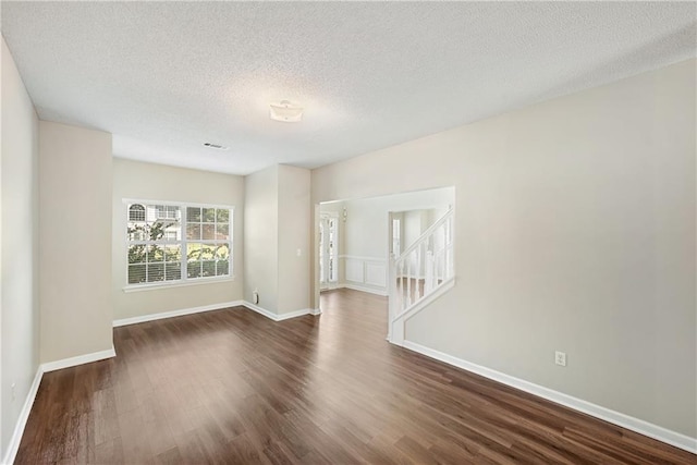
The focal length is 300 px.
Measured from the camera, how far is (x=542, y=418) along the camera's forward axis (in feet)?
7.67

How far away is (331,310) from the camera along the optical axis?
18.7 feet

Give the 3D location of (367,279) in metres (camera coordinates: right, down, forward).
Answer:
(0.50, 1.24, 7.84)

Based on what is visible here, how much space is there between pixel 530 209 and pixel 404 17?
203 centimetres

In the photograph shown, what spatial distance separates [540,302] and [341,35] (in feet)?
8.86

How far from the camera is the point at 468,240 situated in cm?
321

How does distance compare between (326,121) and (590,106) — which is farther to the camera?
(326,121)

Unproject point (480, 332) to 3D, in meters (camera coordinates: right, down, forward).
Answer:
(1.38, 1.04, 3.09)

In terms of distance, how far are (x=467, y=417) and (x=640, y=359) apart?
1340mm

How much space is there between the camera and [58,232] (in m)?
3.18

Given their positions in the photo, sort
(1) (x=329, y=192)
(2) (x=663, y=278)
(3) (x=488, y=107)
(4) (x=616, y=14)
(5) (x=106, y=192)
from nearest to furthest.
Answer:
(4) (x=616, y=14)
(2) (x=663, y=278)
(3) (x=488, y=107)
(5) (x=106, y=192)
(1) (x=329, y=192)

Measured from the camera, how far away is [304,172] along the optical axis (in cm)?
543

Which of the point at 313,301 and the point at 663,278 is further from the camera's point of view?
the point at 313,301

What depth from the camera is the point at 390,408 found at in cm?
248

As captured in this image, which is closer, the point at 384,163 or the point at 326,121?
the point at 326,121

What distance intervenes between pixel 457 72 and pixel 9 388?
3.74m

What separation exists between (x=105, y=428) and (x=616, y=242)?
4.14m

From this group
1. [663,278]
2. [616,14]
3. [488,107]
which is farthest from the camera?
[488,107]

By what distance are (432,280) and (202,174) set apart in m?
4.50

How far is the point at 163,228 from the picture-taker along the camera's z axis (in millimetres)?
5180

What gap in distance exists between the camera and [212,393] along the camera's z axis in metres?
2.71

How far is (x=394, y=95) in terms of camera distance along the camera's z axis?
255 centimetres

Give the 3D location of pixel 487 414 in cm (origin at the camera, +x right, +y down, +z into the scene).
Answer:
(112, 147, 240)
